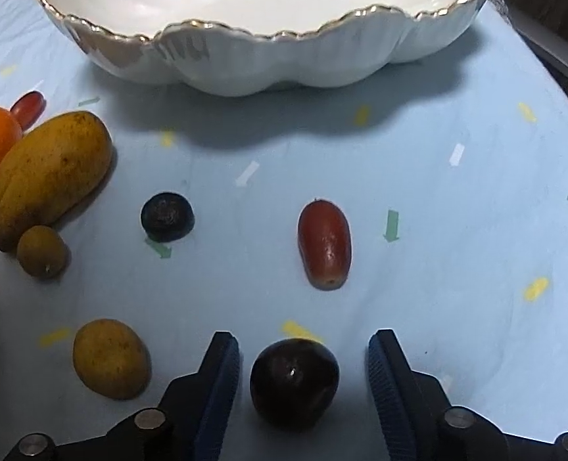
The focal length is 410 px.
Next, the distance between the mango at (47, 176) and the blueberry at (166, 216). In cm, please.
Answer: 5.7
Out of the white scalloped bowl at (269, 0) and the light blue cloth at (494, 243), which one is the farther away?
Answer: white scalloped bowl
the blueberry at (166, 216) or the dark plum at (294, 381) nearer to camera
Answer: dark plum
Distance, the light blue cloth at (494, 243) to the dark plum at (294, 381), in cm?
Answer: 9.9
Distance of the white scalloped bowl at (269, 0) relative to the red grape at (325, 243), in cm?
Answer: 20.2
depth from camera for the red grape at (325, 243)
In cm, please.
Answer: 14.1
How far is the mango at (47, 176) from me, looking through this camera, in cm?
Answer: 14.9
